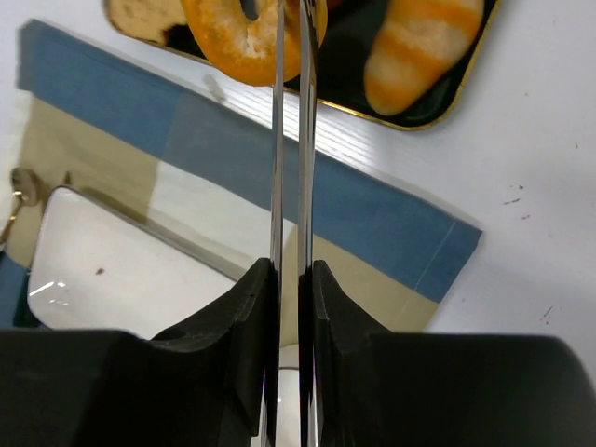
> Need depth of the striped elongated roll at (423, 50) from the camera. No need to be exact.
About 23 cm.
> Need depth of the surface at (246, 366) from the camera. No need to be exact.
About 8 cm.
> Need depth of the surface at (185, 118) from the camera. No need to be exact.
About 32 cm.
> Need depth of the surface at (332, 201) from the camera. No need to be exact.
About 29 cm.
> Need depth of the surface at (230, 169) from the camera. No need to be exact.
About 31 cm.
